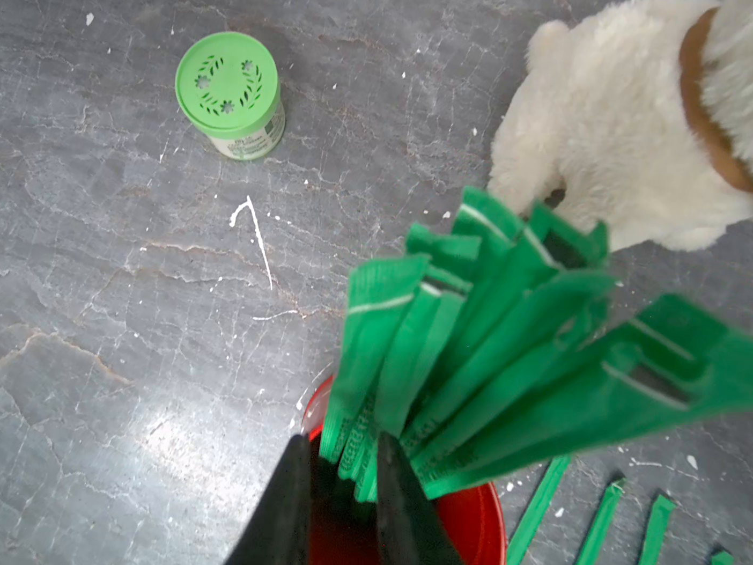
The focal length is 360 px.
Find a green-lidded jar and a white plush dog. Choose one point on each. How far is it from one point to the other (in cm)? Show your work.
Green-lidded jar: at (225, 82), depth ≈ 23.8 cm
White plush dog: at (697, 114), depth ≈ 16.2 cm
Gap in the image plane ≈ 24.3 cm
Depth gap = 23.8 - 16.2 = 7.6 cm
Straight-line distance = √(gap in the image plane² + depth gap²) = √(24.3² + 7.6²) = 25.5 cm
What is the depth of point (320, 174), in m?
0.280
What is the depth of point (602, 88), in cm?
19.6
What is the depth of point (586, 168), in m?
0.206
